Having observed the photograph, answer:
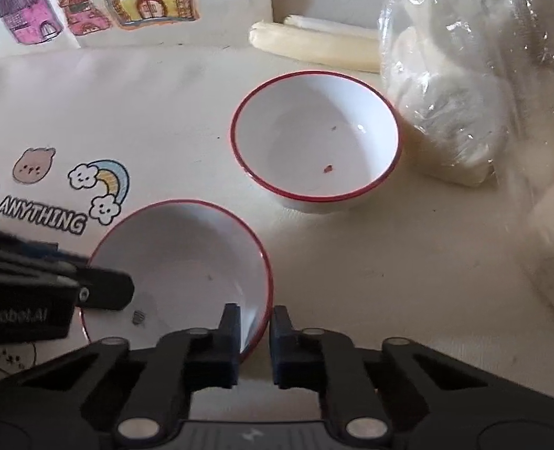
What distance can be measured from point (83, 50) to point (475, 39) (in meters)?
0.319

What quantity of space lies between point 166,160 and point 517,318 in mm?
223

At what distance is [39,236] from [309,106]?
0.188 meters

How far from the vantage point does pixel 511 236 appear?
0.625 ft

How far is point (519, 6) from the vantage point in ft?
0.363

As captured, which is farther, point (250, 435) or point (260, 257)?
point (260, 257)

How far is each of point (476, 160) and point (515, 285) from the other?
0.070 m

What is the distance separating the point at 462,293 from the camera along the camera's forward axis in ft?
0.596

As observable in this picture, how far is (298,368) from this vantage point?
0.094 metres

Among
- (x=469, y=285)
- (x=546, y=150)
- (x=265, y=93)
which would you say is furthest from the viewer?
(x=265, y=93)

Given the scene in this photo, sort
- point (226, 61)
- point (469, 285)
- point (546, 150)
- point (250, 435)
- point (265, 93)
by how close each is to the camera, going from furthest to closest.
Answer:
point (226, 61) → point (265, 93) → point (469, 285) → point (546, 150) → point (250, 435)

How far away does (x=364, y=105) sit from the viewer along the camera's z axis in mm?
210

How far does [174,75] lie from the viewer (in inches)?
10.57

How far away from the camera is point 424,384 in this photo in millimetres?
69

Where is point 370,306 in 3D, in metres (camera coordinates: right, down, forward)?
(0.046, 0.039, 0.184)

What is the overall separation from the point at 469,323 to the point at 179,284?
0.143m

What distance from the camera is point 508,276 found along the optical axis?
0.182m

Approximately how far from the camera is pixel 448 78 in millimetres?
161

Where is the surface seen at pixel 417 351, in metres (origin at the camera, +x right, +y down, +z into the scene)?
(0.034, 0.030, 0.085)

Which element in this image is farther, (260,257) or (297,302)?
(297,302)

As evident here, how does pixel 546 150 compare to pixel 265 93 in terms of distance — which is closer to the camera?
pixel 546 150

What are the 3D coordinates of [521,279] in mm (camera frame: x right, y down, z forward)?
(134, 29, 181)

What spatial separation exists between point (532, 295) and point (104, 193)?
0.258 metres
